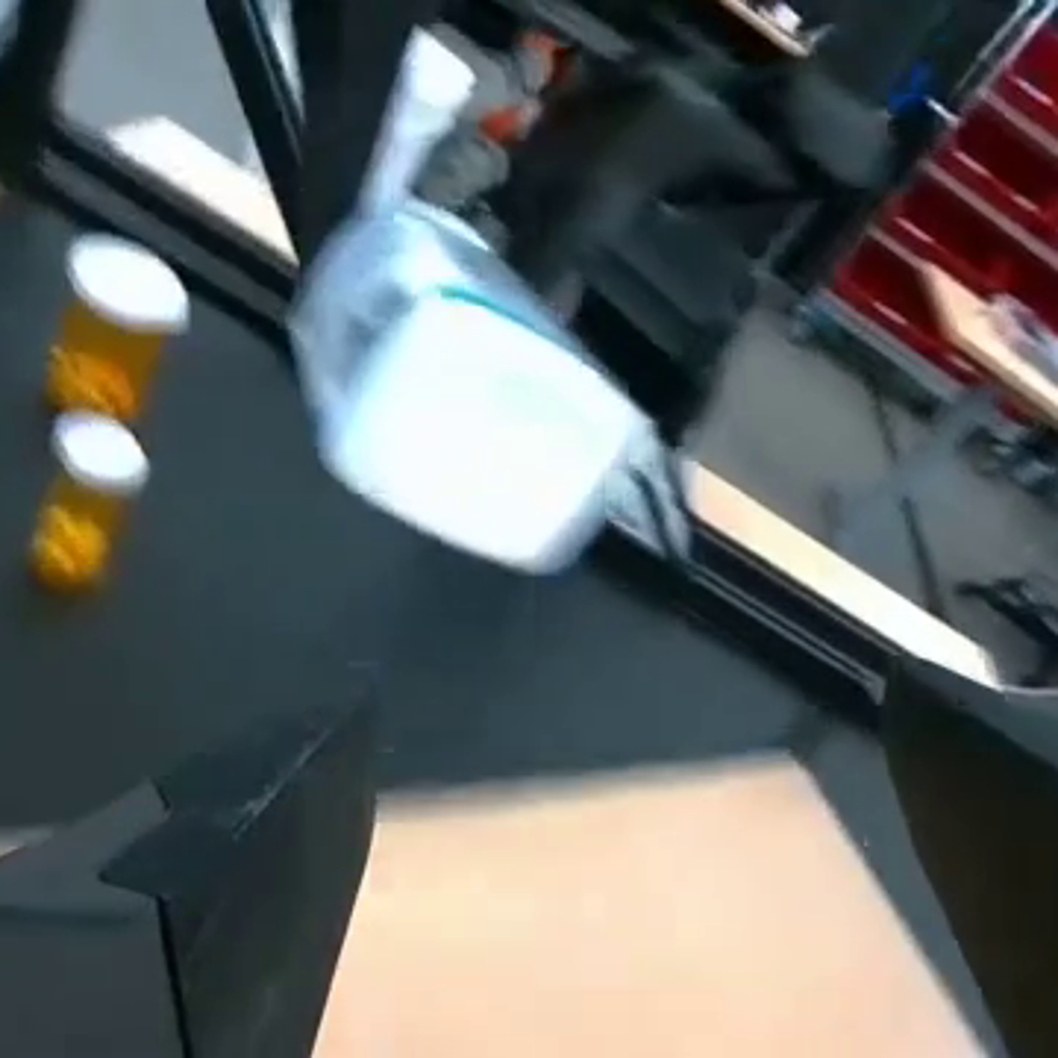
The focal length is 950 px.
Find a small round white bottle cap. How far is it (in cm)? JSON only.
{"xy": [127, 283], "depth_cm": 39.3}
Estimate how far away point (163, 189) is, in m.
0.551
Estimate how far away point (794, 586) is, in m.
0.616
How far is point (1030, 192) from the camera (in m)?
3.826
